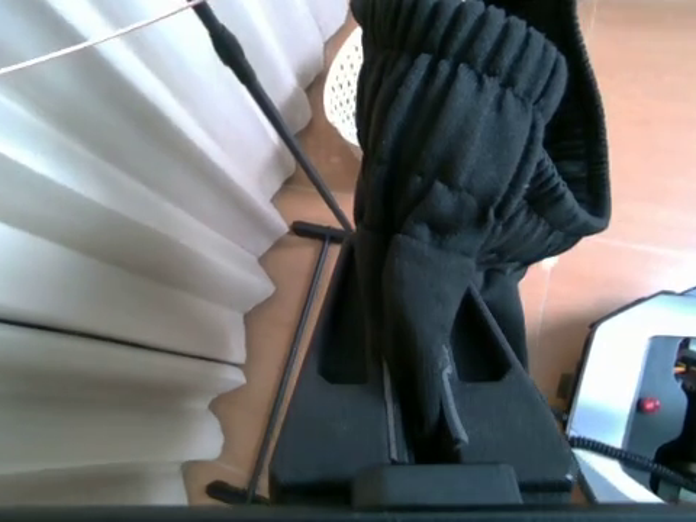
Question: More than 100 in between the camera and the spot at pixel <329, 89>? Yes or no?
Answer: no

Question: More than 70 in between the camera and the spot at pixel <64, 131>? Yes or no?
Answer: no

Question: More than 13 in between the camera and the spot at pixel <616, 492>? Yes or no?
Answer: yes

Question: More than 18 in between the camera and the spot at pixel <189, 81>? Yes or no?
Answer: yes

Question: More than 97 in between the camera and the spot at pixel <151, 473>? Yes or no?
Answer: no

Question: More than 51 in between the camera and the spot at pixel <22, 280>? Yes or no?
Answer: no

